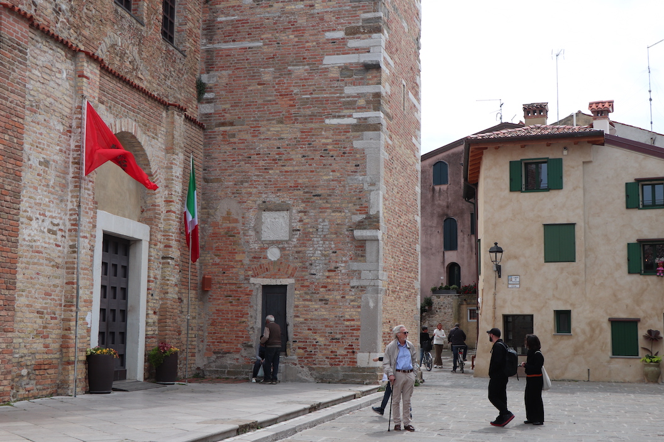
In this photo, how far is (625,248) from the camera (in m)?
20.8

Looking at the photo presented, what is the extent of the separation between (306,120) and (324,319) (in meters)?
4.37

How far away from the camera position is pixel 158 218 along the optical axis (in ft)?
48.5

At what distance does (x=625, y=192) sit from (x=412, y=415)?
41.2 ft

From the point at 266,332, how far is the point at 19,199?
6070 mm

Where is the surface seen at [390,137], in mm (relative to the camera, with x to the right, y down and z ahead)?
(1310, -1879, 16554)

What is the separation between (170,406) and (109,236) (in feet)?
13.8

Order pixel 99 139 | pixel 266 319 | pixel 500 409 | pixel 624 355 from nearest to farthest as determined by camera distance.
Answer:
pixel 500 409 → pixel 99 139 → pixel 266 319 → pixel 624 355

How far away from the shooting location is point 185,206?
51.1ft

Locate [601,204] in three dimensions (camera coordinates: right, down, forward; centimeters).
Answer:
(771, -46, 2112)

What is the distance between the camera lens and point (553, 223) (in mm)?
21263

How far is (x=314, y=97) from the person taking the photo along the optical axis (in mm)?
16150

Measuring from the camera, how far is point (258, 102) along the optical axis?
16445mm

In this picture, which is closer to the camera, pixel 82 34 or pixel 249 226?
pixel 82 34

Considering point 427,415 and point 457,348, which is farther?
point 457,348

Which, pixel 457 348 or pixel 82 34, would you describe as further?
pixel 457 348

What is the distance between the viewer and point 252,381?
600 inches

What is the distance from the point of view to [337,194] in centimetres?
1577

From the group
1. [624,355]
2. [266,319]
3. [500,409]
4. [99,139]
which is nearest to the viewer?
[500,409]

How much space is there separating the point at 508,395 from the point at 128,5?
10979mm

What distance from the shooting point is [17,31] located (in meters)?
10.5

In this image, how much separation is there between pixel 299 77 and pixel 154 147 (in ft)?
12.2

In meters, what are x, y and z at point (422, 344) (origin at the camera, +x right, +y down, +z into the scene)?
(2.88, 3.92, 23.38)
